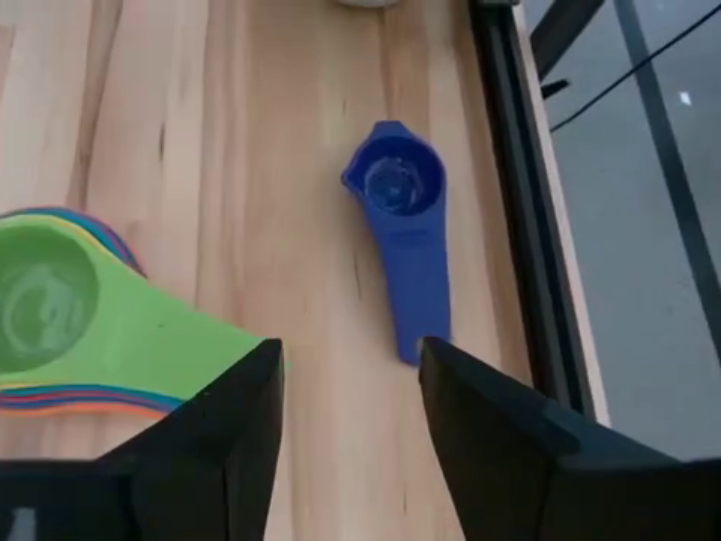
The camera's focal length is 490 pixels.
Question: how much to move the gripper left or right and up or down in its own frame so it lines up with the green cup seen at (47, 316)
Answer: 119 millimeters left; 30 millimeters down

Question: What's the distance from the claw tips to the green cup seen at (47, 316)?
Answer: 150 millimeters

